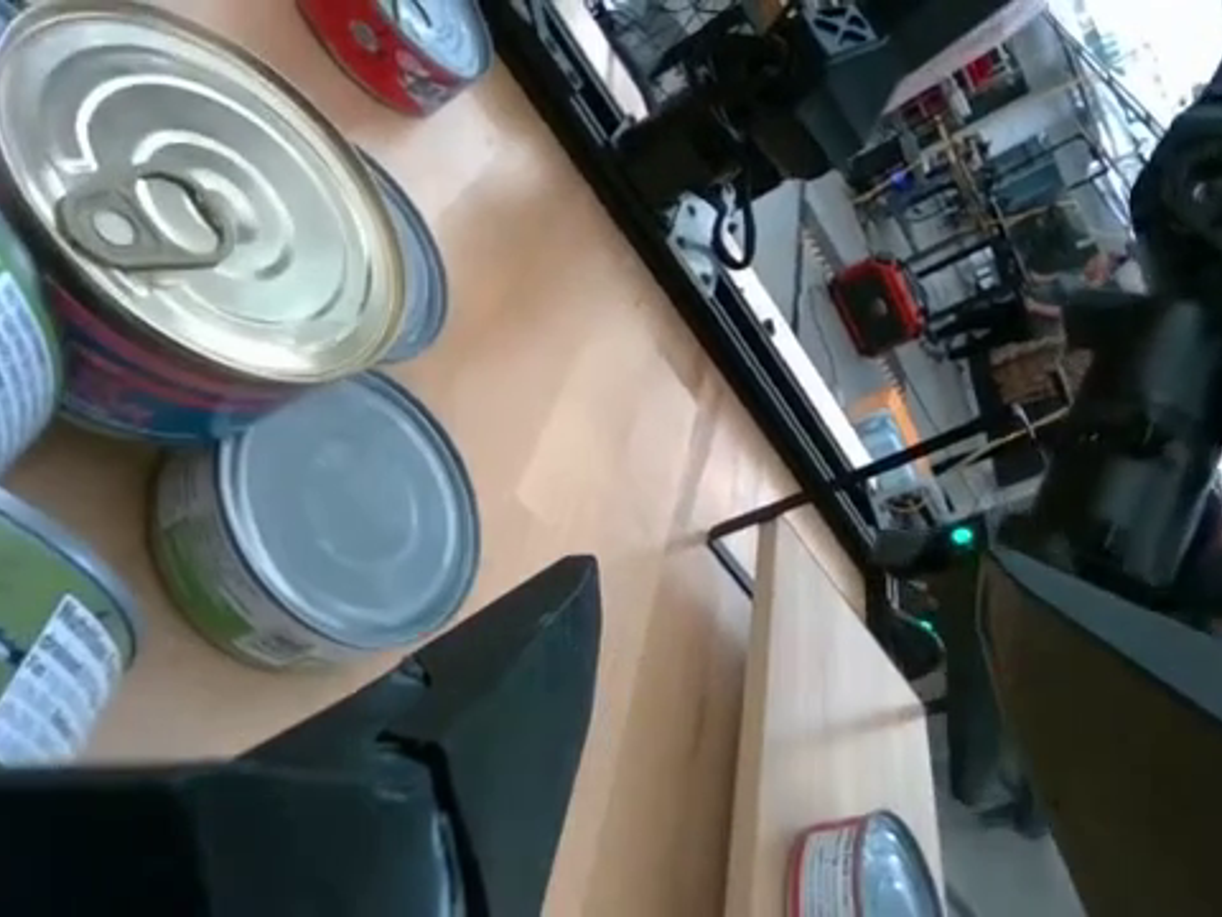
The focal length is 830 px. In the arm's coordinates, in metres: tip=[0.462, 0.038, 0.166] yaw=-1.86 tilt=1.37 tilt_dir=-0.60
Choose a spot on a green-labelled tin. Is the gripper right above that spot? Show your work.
Green-labelled tin: pixel (324, 538)
Where the gripper would land: (85, 866)
Offset right in the image ≈ 0.002 m
Offset up in the image ≈ 0.076 m
Image right, in the arm's axes = (cos(yaw), sin(yaw)) = (cos(-1.86), sin(-1.86)) = (-0.285, -0.958)
Image up, in the arm's axes = (-sin(yaw), cos(yaw)) = (0.958, -0.285)
Move = offset right × image right + offset up × image up = 0.002 × (-0.285, -0.958) + 0.076 × (0.958, -0.285) = (0.072, -0.024) m
New position = tip + move = (0.462, 0.038) + (0.072, -0.024) = (0.534, 0.014) m
Length of the move = √(0.072² + (-0.024)²) = 0.076 m
Lined up (within 0.02 m)? 0.076 ≥ 0.02, so no
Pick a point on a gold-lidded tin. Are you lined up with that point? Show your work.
Gold-lidded tin: pixel (197, 215)
Where the gripper would land: (85, 866)
Offset right in the image ≈ -0.071 m, ignoring height (the point only appears right of the landing spot because of the viewpoint)
Offset up in the image ≈ 0.088 m
Image right, in the arm's axes = (cos(yaw), sin(yaw)) = (cos(-1.86), sin(-1.86)) = (-0.285, -0.958)
Image up, in the arm's axes = (-sin(yaw), cos(yaw)) = (0.958, -0.285)
Move = offset right × image right + offset up × image up = -0.071 × (-0.285, -0.958) + 0.088 × (0.958, -0.285) = (0.105, 0.043) m
New position = tip + move = (0.462, 0.038) + (0.105, 0.043) = (0.567, 0.081) m
Length of the move = √(0.105² + 0.043²) = 0.113 m
Lined up (within 0.02 m)? 0.113 ≥ 0.02, so no
